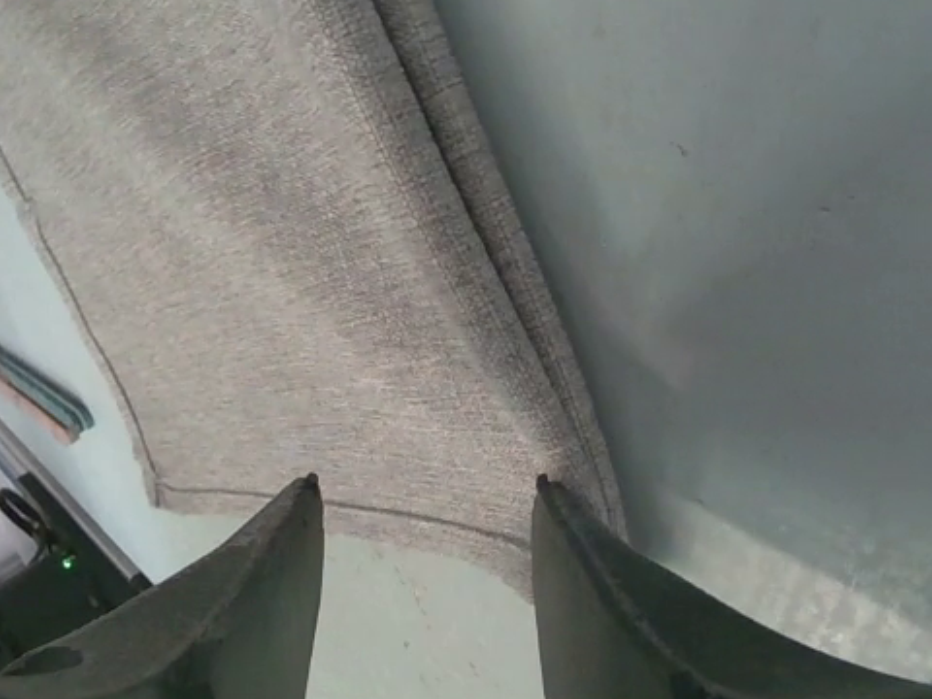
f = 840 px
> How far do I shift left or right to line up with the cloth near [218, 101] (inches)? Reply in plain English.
The lateral move that lines the hand up with the cloth near [218, 101] is 1.8 in to the left.
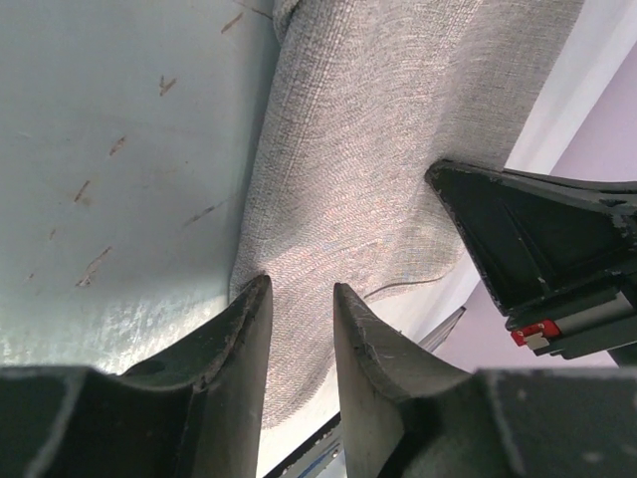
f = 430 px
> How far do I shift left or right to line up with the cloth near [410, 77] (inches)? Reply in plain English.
The lateral move that lines the hand up with the cloth near [410, 77] is 1.5 in to the right.
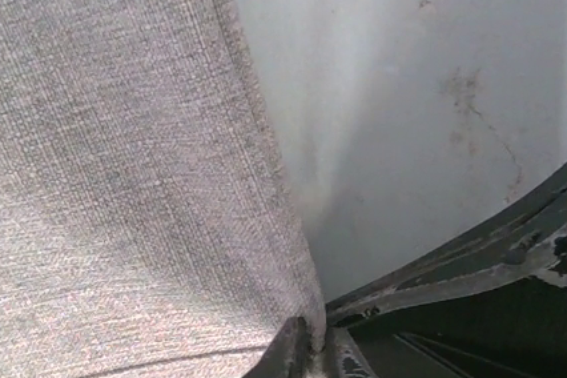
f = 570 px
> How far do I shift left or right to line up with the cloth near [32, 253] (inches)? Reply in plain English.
The lateral move that lines the hand up with the cloth near [32, 253] is 2.9 in to the left.
